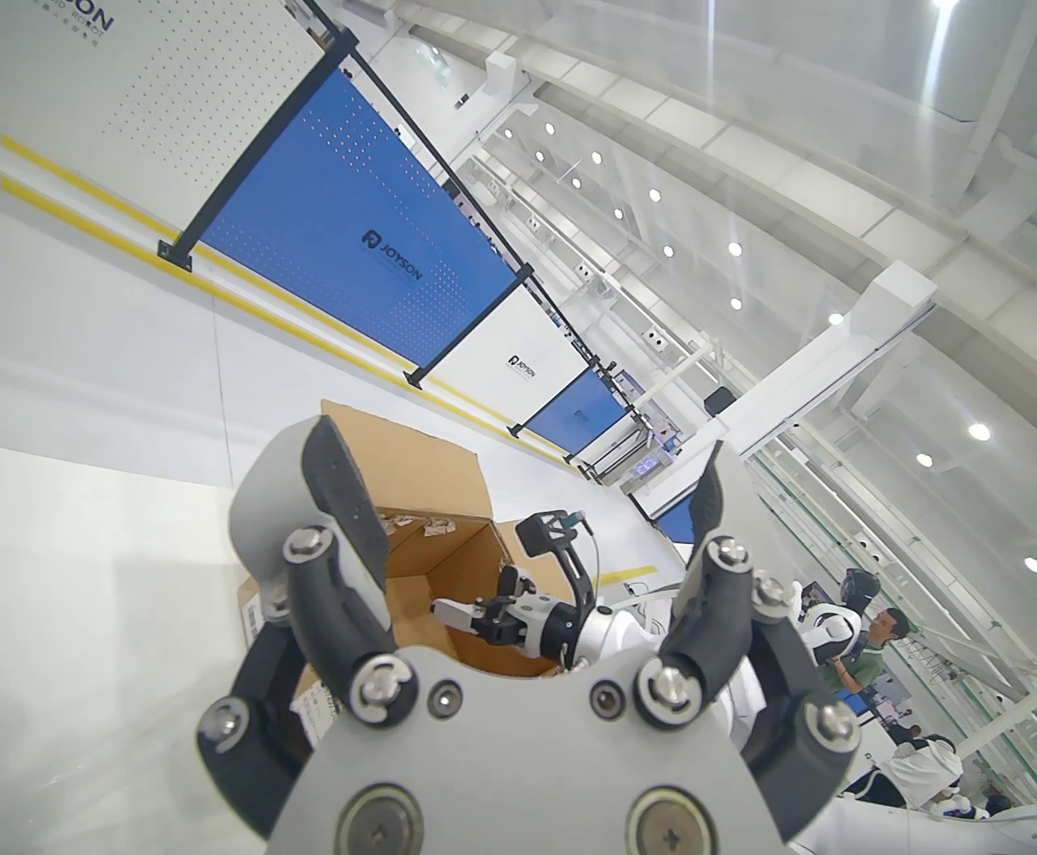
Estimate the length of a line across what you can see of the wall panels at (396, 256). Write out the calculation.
Physical size ~ 141.0 cm
Endpoints: (266, 153), (475, 320)
Size in pixels = sqrt((475 - 266)**2 + (320 - 153)**2) = 268 px
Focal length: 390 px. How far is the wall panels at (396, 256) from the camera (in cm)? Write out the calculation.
Depth = focal length * physical size / size in pixels = 390 * 141.0 / 268 = 205.2 cm
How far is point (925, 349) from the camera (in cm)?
618.2
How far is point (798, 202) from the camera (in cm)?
655.0
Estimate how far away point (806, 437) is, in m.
8.045
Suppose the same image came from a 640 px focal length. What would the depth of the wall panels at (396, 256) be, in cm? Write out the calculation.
Depth = focal length * physical size / size in pixels = 640 * 141.0 / 268 = 336.7 cm
